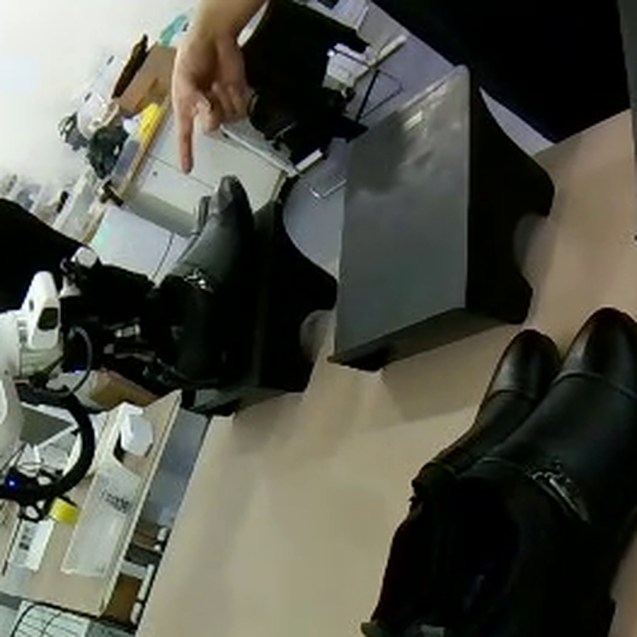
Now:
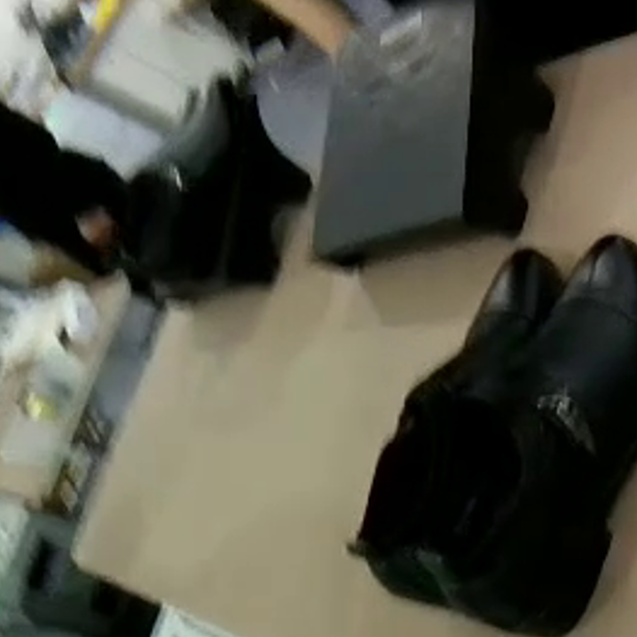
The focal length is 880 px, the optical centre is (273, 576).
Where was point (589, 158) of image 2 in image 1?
[586, 238]
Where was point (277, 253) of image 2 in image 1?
[309, 357]
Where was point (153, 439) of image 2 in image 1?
[199, 546]
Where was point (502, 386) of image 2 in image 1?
[500, 463]
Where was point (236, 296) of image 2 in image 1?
[271, 403]
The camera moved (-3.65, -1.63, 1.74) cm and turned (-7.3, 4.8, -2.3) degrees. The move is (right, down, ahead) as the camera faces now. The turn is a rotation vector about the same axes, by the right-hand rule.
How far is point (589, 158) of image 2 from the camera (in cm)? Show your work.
Match in image 1: (586, 238)
Lens distortion: too large to triangulate
Depth by eye ~ 59.9 cm
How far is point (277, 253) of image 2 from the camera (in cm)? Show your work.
Match in image 1: (309, 357)
Lens distortion: too large to triangulate
Depth by eye ~ 98.5 cm
